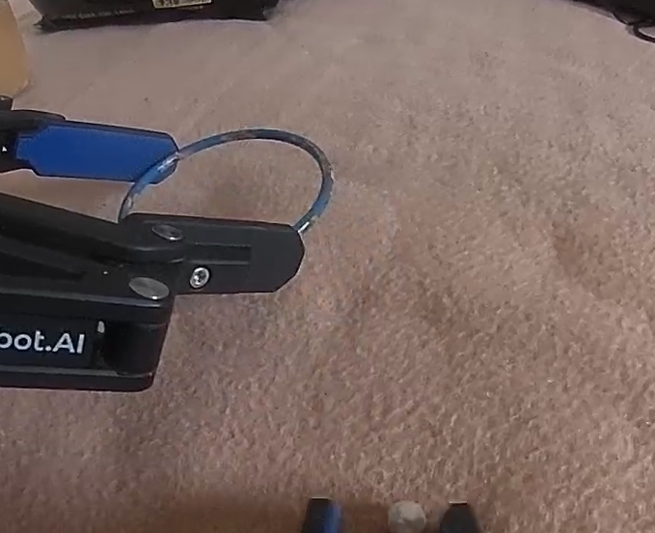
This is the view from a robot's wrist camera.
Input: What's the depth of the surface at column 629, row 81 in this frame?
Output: 26.6 cm
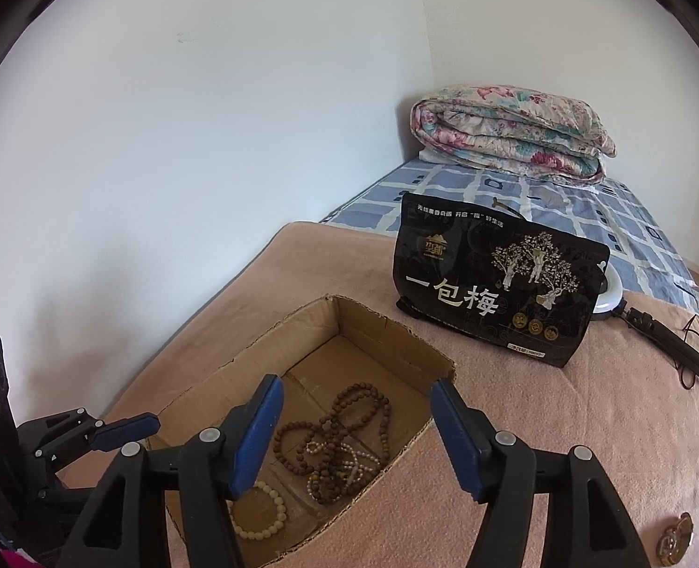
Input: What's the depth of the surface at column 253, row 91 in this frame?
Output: 40.9 cm
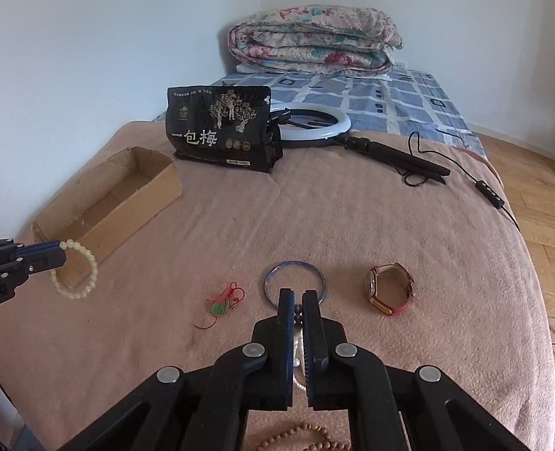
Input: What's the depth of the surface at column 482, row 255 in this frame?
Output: 30.4 cm
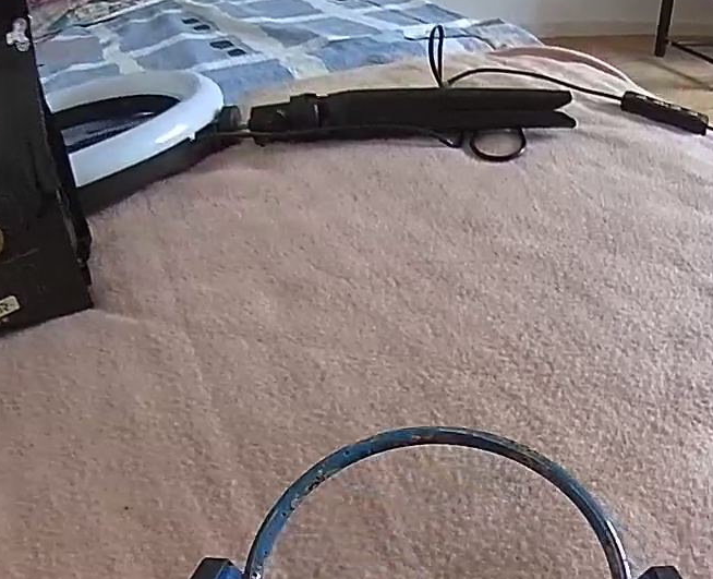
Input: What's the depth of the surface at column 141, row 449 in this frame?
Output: 22.4 cm
